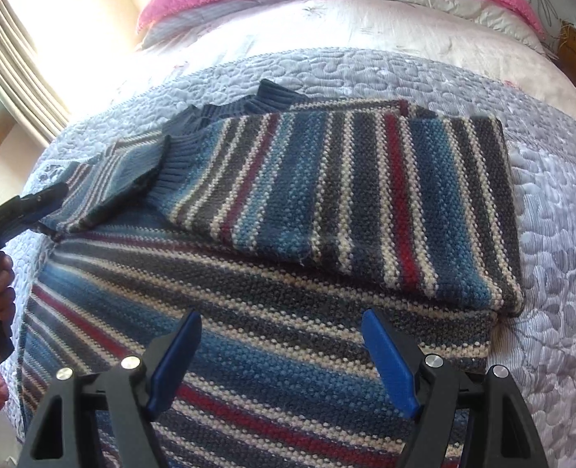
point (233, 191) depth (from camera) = 198 millimeters.
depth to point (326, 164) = 188 millimeters.
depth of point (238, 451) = 108 millimeters.
